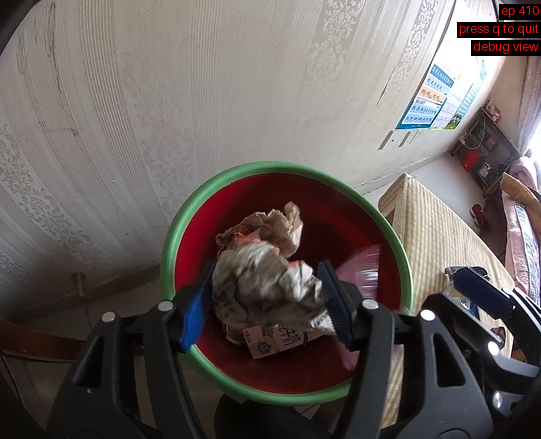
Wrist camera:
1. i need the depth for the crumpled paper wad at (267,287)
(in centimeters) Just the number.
9
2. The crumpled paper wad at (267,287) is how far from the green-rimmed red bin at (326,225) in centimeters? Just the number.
20
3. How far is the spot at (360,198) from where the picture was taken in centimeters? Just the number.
23
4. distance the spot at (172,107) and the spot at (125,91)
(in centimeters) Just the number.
7
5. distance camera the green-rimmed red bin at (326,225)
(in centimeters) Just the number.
27
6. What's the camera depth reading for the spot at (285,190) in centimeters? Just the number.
25
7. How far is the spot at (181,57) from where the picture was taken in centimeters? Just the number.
17
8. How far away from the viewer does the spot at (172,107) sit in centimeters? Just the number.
22
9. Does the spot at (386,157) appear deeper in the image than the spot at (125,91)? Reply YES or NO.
YES
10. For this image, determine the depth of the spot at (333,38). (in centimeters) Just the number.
23
